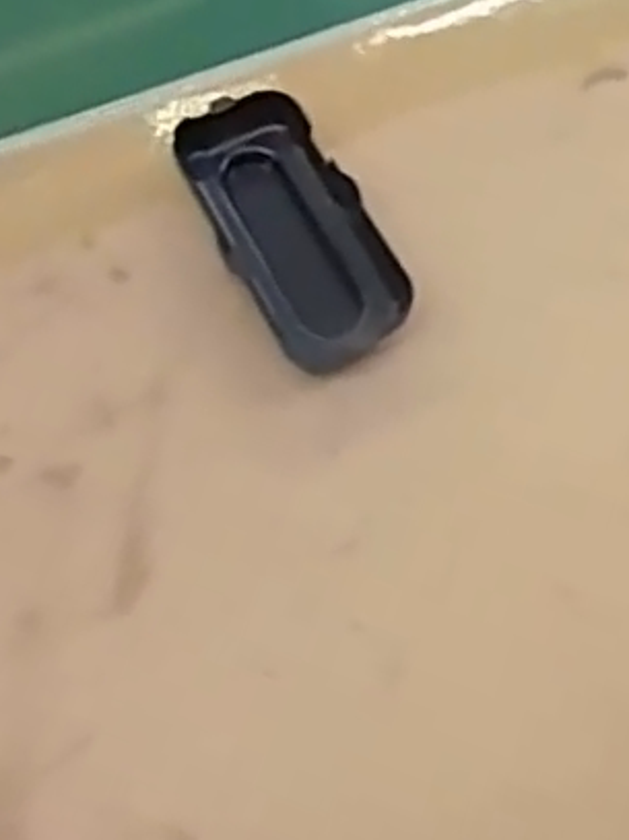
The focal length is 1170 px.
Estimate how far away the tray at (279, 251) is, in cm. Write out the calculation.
Opposite edges: (220, 102), (367, 358)
Real size ≈ 10.8 cm
Size in pixels = √((367 − 220)² + (358 − 102)²) = 295 px
Distance = focal length × real size / size in pixels = 1170 × 10.8 / 295 = 42.8 cm
